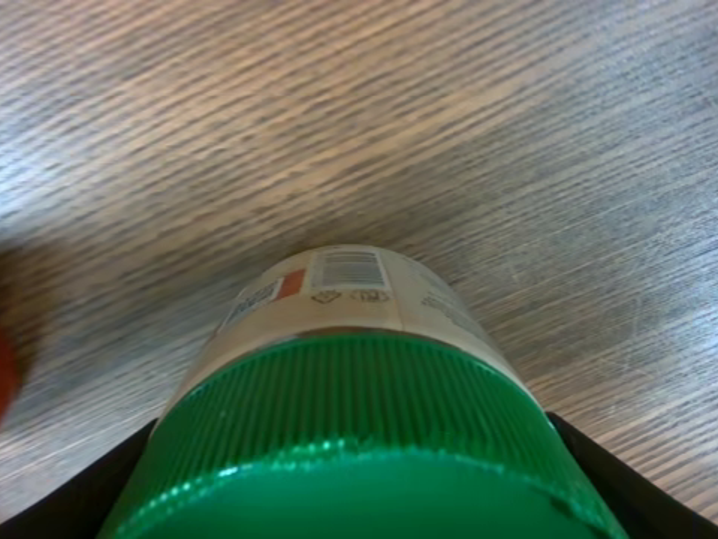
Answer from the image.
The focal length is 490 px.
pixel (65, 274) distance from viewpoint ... 137mm
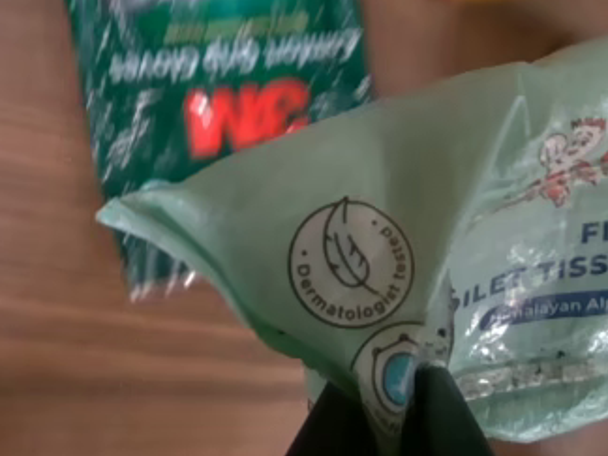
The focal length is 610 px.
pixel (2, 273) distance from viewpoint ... 311mm
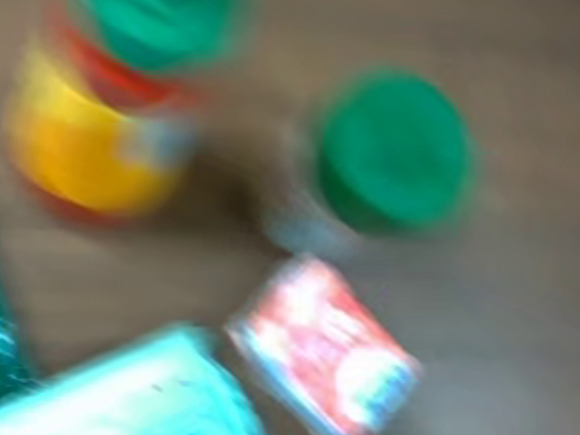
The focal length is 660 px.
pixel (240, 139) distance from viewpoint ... 337mm
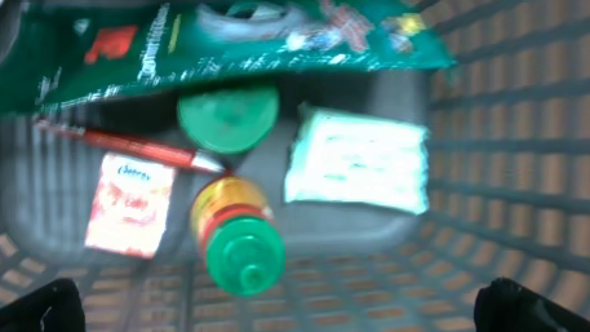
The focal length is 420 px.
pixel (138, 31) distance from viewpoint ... 286mm
